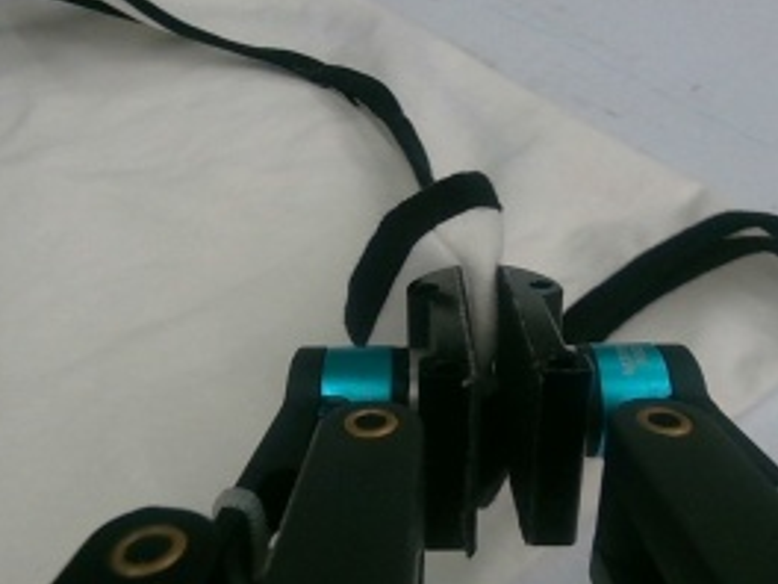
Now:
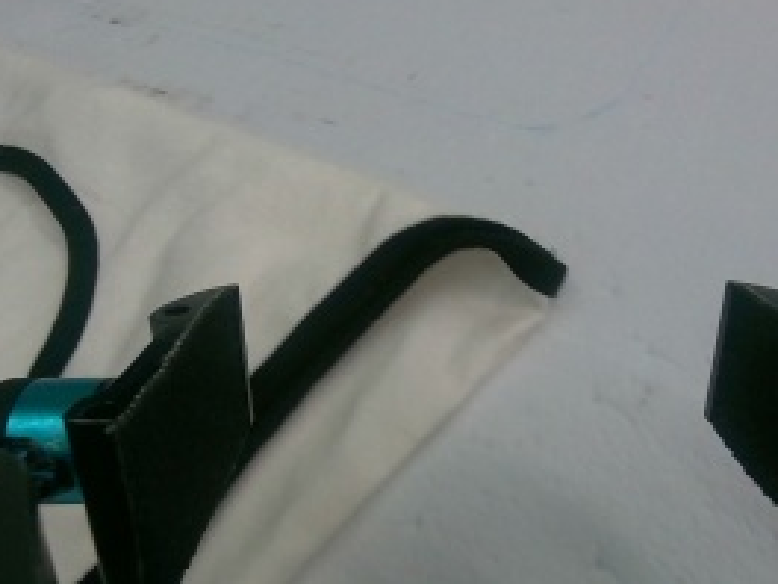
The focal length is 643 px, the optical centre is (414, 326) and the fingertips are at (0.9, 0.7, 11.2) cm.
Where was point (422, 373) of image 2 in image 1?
[712, 369]
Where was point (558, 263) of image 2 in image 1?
out of view
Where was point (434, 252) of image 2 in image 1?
[740, 249]
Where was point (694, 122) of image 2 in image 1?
out of view
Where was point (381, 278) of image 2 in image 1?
[688, 257]
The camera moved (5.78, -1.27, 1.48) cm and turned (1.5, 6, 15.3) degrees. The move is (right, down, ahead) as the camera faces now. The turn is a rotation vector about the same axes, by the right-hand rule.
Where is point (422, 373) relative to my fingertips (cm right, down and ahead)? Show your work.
In image 1: (712, 369)
Lens distortion: small
Corrected for the turn = (712, 369) rotated by (-1.5, -6, -15.3) degrees = (637, 315)
Parallax in x = 637 - 422 = 215 px
Pixels from centre = 637 - 414 = 223 px
Depth = (focal length * move right - pixels from centre * move ahead) / parallax = (643 * 5.78 - 223 * 1.48) / 215 = (3716.54 - 330.04) / 215 = 3386.5 / 215 = 15.8 cm
Right of the camera = (x - centre x) * depth / focal length = (422 - 414) * 15.8 / 643 = 0.2 cm
Down from the camera = (y - centre y) * depth / focal length = (373 - 326) * 15.8 / 643 = 1.2 cm
From the fingertips = (right, down, depth) - fingertips = (0.2, 1.2, 15.8) - (0.9, 0.7, 11.2) = (-0.7, 0.5, 4.6) cm
Between the fingers? no
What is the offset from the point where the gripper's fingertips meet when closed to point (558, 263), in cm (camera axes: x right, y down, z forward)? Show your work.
In image 1: out of view, so can't triangulate
Depth: about 17.3 cm
Right of the camera = (x - centre x) * depth / focal length = (558 - 414) * 17.3 / 643 = 3.9 cm
Down from the camera = (y - centre y) * depth / focal length = (263 - 326) * 17.3 / 643 = -1.7 cm
From the fingertips = (right, down, depth) - fingertips = (3.9, -1.7, 17.3) - (0.9, 0.7, 11.2) = (3.0, -2.4, 6.1) cm
Between the fingers? no
